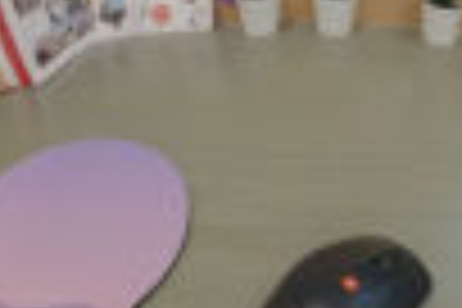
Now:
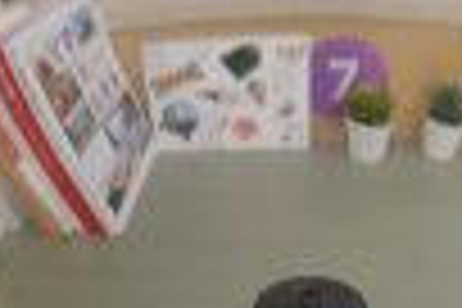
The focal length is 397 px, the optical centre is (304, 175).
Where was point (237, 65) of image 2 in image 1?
out of view
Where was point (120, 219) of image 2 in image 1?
[43, 72]
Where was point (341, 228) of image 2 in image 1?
[202, 72]
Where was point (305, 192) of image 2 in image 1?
[189, 53]
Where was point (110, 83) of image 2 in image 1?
out of view
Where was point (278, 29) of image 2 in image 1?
out of view
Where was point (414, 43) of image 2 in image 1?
out of view
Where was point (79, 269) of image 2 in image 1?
[4, 106]
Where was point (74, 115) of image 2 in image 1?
out of view
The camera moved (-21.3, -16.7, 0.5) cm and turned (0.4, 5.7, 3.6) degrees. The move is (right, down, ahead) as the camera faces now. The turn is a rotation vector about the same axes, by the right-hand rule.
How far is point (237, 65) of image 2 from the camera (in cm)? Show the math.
Same point in image 1: out of view, so can't triangulate
Estimated depth: about 47.7 cm
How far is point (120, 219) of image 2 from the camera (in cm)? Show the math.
Same point in image 1: (43, 72)
Lens distortion: too large to triangulate
Estimated depth: about 41.3 cm
